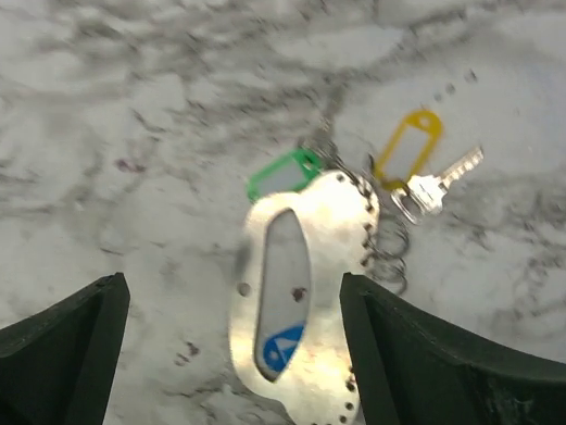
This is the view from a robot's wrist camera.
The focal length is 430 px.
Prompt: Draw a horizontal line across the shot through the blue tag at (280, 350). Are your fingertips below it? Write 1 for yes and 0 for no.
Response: 0

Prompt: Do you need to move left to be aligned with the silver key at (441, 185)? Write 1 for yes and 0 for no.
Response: 0

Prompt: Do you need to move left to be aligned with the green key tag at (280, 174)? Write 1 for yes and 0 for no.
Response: 0

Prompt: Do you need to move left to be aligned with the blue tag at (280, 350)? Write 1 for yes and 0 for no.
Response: 0

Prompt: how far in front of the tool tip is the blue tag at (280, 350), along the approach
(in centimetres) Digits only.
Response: 3.0

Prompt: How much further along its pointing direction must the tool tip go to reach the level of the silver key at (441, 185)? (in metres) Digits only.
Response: 0.089

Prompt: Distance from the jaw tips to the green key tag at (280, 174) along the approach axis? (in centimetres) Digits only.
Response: 11.5

